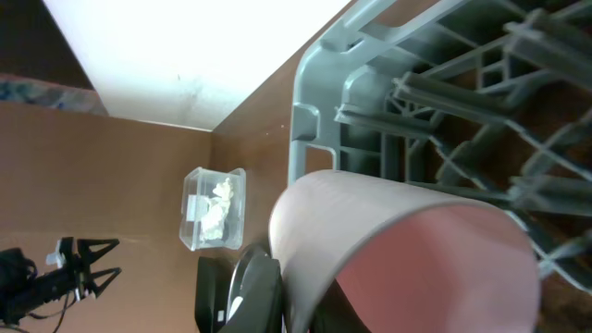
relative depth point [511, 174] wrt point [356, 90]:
-0.073 meters
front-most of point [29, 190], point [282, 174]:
point [282, 174]
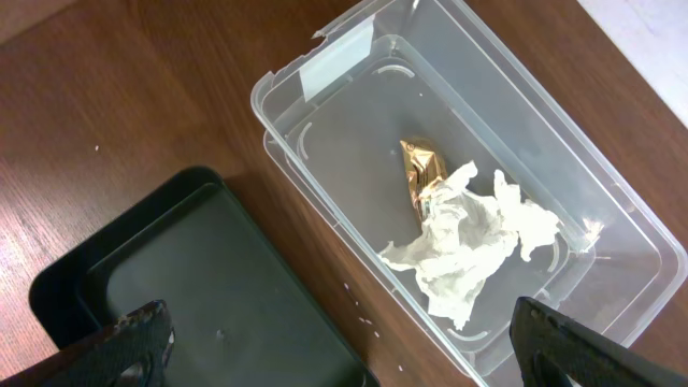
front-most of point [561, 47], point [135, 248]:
point [135, 248]
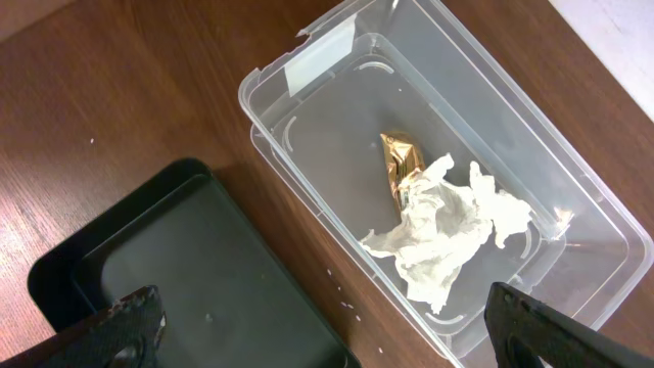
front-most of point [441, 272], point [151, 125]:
point [441, 272]
